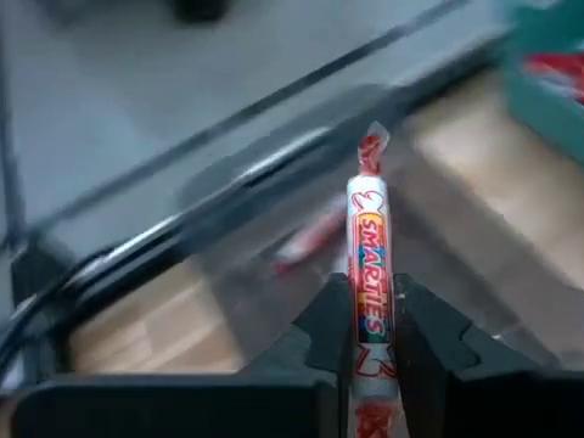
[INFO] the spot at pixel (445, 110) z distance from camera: 30.2 cm
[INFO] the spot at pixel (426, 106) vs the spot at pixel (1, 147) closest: The spot at pixel (426, 106)
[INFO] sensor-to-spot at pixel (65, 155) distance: 174.4 cm
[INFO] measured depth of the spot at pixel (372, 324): 9.6 cm
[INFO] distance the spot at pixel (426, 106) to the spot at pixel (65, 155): 178.9 cm
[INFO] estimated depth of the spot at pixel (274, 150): 22.5 cm
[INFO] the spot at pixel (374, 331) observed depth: 9.4 cm
